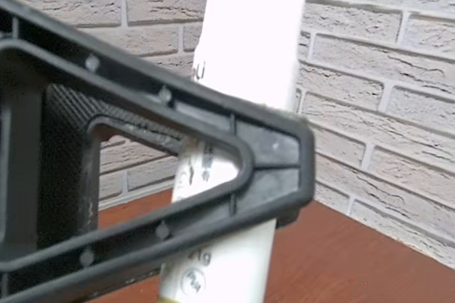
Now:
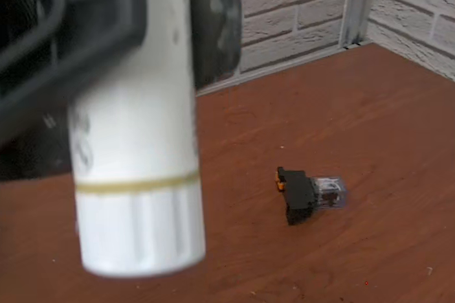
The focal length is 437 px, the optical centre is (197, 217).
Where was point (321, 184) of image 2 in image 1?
hidden
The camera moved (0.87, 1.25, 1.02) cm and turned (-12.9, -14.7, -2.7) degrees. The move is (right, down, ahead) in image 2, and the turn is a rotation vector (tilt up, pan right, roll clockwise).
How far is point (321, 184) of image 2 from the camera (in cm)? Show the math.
Match in image 1: hidden, so can't triangulate
Estimated depth: about 48.3 cm
